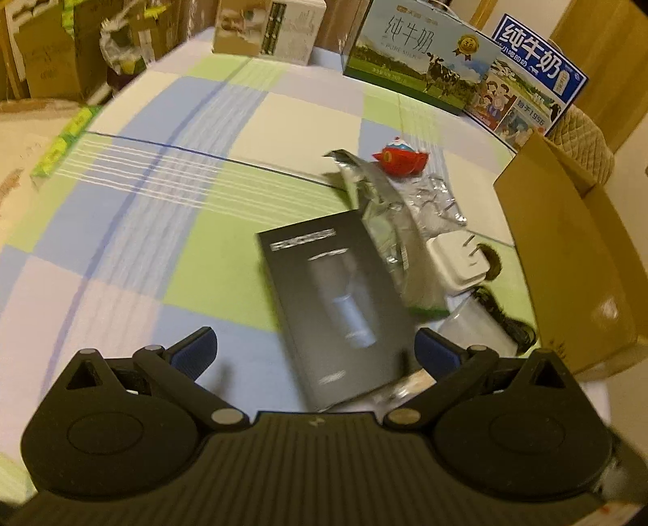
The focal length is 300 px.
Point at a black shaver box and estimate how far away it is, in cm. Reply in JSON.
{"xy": [347, 325], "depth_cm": 17.8}
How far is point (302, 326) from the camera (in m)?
0.177
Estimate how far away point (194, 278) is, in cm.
22.2
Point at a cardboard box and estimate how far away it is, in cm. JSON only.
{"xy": [568, 200], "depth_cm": 27.1}
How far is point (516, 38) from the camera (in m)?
0.395
